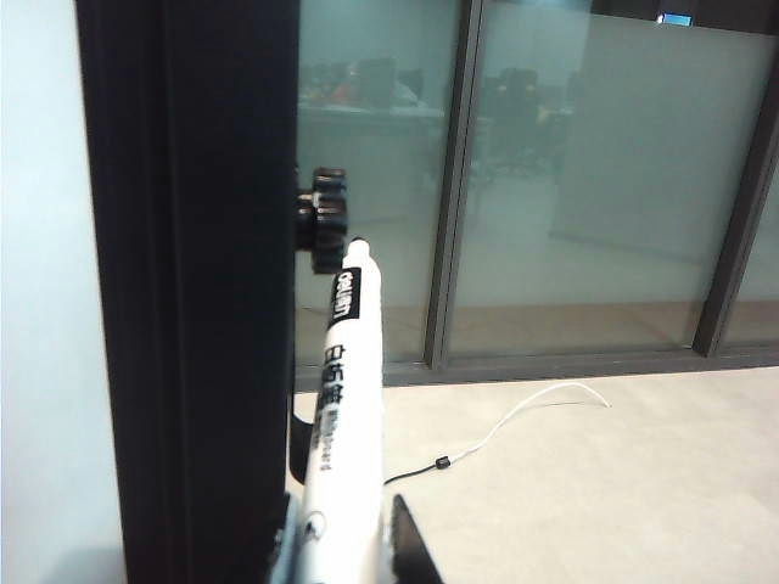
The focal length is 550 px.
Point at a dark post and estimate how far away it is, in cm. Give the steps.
Location: (195, 292)
Edge pixels: (101, 291), (292, 291)
Apparent size = 292 - 101 = 191 px
Real size ≈ 3.6 cm
Depth = focal length · real size / apparent size = 550 · 3.6 / 191 = 10.4 cm
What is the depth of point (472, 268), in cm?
171.4
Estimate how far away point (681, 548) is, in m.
1.256
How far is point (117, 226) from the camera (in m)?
0.099
